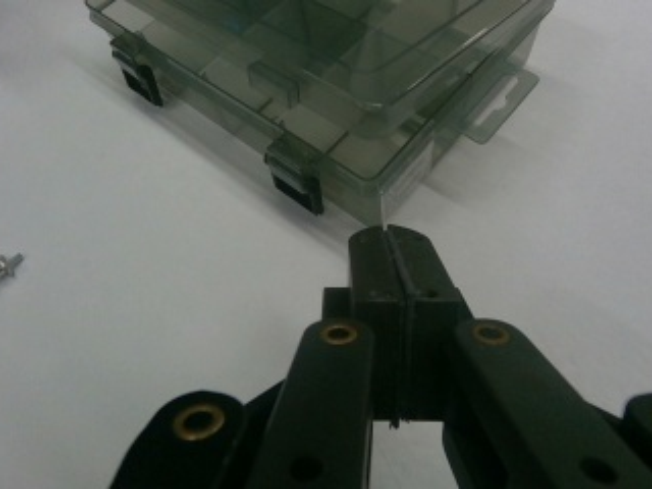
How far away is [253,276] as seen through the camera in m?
0.195

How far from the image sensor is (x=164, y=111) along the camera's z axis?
0.248 m

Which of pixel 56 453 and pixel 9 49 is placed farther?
pixel 9 49

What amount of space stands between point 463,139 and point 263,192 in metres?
0.099

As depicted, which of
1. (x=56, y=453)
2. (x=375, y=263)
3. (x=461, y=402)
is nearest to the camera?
(x=461, y=402)

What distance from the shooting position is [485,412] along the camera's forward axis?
0.194ft

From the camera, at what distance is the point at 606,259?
6.86 inches

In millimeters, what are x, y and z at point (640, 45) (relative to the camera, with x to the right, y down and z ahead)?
(162, -102, 219)

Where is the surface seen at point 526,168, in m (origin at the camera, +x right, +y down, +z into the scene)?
(0.092, -0.035, 0.198)

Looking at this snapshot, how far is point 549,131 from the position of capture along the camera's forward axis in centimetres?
20.5

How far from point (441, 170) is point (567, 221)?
59mm

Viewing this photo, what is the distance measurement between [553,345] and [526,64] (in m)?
0.147

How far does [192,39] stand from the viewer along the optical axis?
0.226 metres

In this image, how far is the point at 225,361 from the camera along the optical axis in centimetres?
18.0

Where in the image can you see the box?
(339, 80)

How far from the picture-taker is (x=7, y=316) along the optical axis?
20.5 centimetres

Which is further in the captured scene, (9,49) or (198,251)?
(9,49)

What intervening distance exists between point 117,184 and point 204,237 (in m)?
0.061
